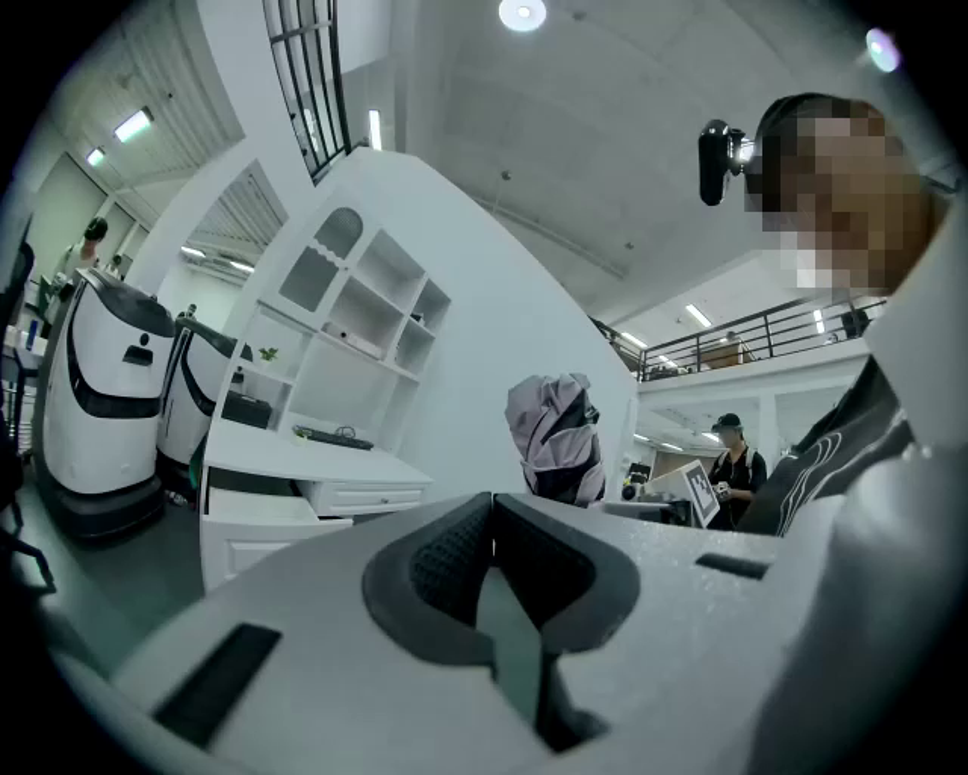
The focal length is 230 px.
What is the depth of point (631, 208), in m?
3.403
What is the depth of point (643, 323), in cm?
549.8
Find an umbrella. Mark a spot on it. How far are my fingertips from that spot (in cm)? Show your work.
Where the fingertips would meet: pixel (502, 489), depth ~ 11.0 cm
Umbrella: pixel (558, 441), depth ~ 17.6 cm
Forward = object depth - fingertip depth = 17.6 - 11.0 = 6.6 cm
Right of the fingertips ~ 5.0 cm
Down from the fingertips ~ -0.8 cm
Distance = sqrt(forward**2 + right**2 + down**2) = sqrt(6.6**2 + 5.0**2 + (-0.8)**2) = 8.3 cm
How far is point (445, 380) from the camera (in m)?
1.497
